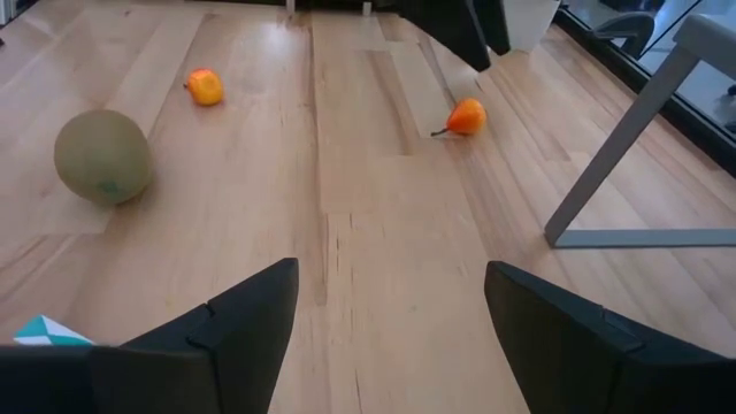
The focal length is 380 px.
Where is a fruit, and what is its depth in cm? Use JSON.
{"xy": [100, 148], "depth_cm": 22.5}
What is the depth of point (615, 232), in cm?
28.2
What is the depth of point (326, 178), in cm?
29.2
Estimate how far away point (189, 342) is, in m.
0.060
